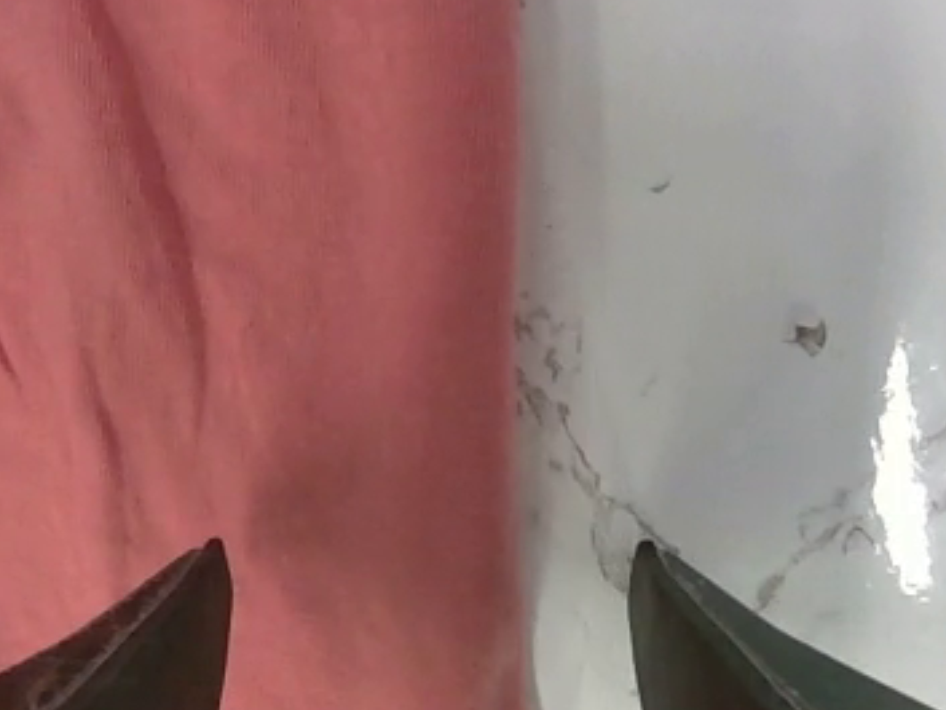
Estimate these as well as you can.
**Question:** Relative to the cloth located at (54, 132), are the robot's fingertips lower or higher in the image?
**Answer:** In the image, the robot's fingertips appear lower than the cloth located at (54, 132).

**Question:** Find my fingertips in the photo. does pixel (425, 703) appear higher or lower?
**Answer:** In the photo, pixel (425, 703) appears lower than the fingertips.

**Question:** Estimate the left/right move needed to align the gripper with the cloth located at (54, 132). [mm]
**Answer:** My estimate is 55mm to the left.

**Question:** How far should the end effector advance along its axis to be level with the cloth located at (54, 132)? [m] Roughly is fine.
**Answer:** Roughly 0.05m ahead of the tips.

